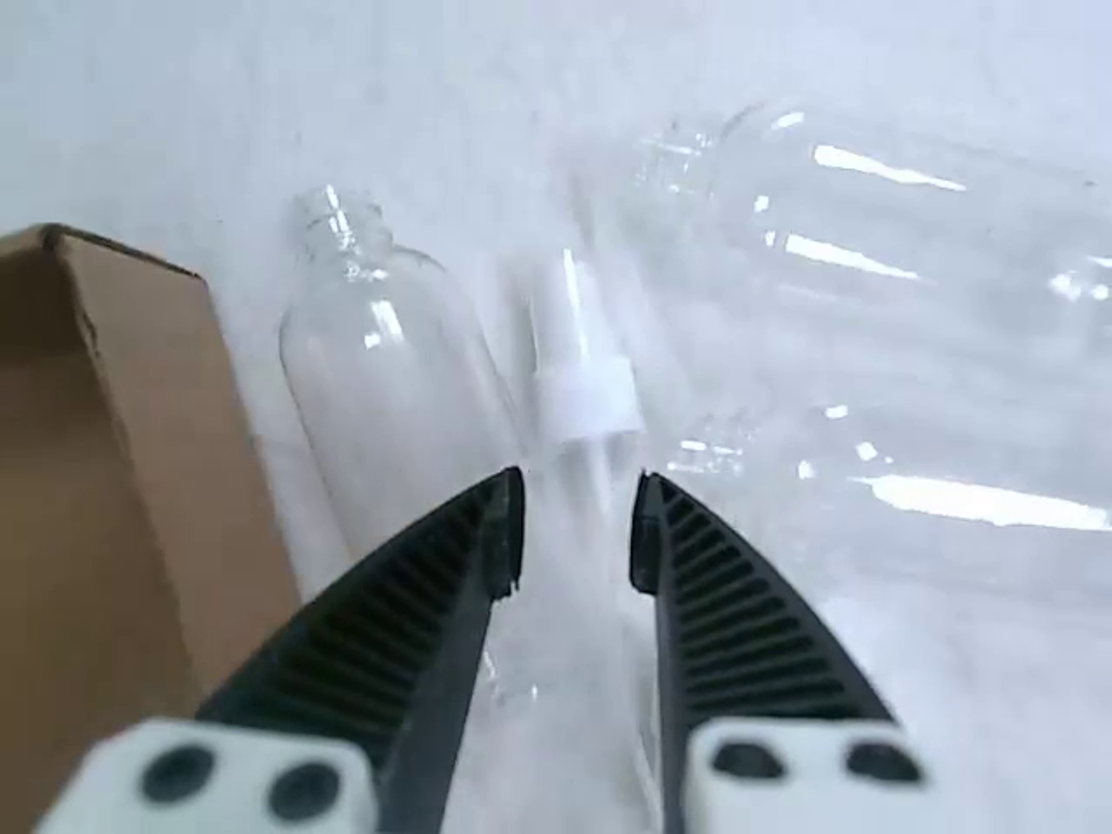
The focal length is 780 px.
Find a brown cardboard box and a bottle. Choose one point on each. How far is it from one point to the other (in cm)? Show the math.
Brown cardboard box: pixel (117, 555), depth ≈ 19.2 cm
Bottle: pixel (395, 383), depth ≈ 18.7 cm
Difference across the image ≈ 8.1 cm
Depth difference = 19.2 − 18.7 = 0.5 cm
Distance = √(difference across the image² + depth difference²) = √(8.1² + 0.5²) = 8.1 cm
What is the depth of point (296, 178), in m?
0.193
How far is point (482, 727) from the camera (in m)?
0.186
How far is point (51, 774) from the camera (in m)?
0.191
